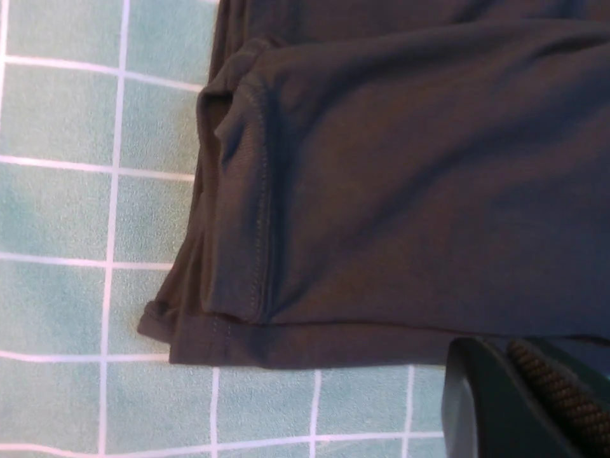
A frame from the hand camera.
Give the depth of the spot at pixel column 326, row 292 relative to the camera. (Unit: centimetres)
Roughly 25.2 centimetres
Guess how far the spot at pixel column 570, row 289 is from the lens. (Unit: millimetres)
Roughly 288 millimetres
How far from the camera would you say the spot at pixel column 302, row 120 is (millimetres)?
Roughly 249 millimetres
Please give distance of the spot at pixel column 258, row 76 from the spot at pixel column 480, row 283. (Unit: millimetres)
Roughly 140 millimetres
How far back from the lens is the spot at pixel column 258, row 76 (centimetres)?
Roughly 24.0 centimetres
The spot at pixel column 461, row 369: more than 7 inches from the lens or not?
No
